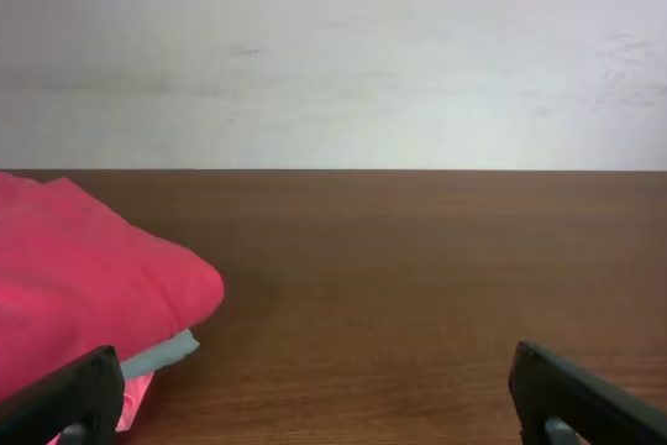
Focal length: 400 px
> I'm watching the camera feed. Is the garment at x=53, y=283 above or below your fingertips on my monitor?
above
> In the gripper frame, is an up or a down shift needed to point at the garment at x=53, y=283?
down
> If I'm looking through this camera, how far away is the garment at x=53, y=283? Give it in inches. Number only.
8.1
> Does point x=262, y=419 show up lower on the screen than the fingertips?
yes
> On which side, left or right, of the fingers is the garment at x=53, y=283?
left
